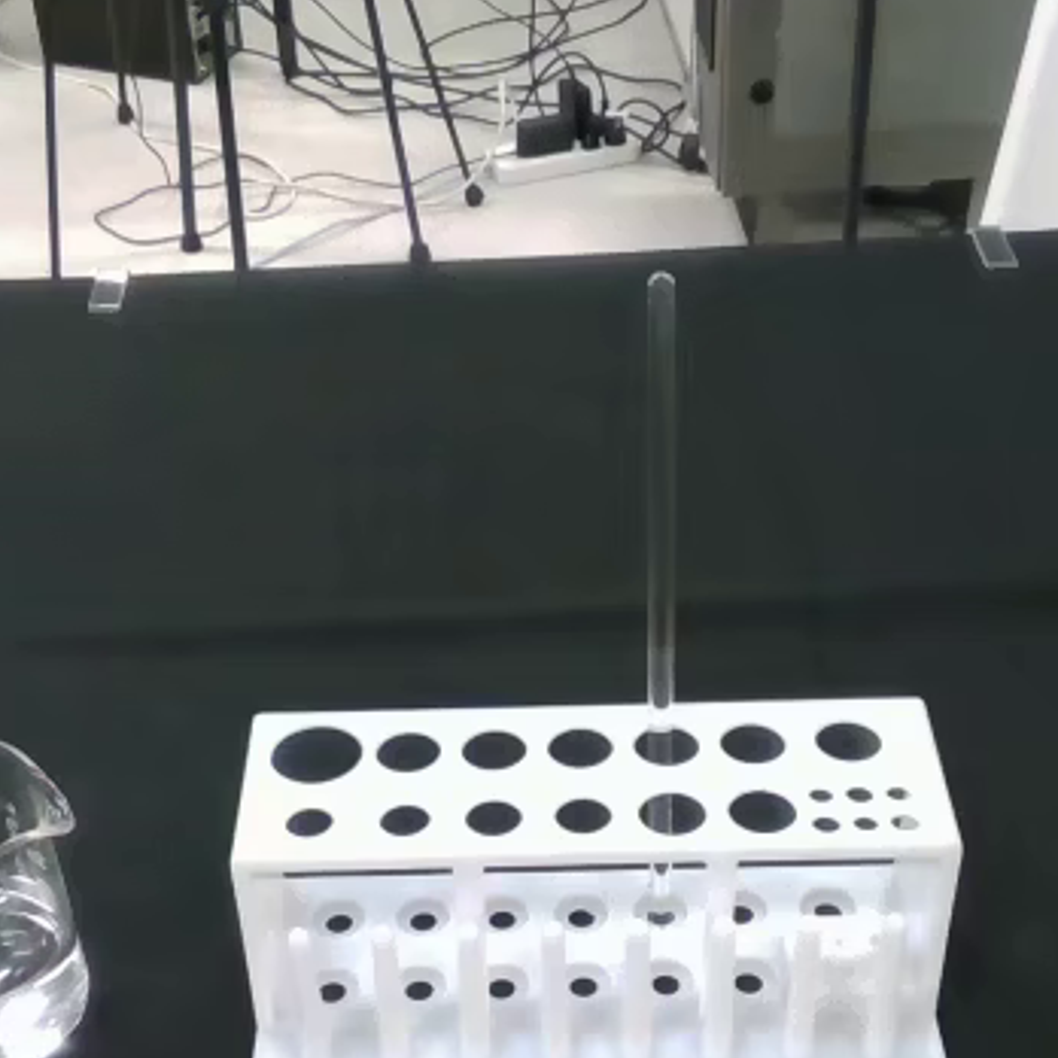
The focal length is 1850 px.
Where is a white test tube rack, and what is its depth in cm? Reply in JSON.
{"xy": [597, 901], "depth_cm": 60.7}
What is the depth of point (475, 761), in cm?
62.9
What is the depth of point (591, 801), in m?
0.596
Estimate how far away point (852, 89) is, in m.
2.347
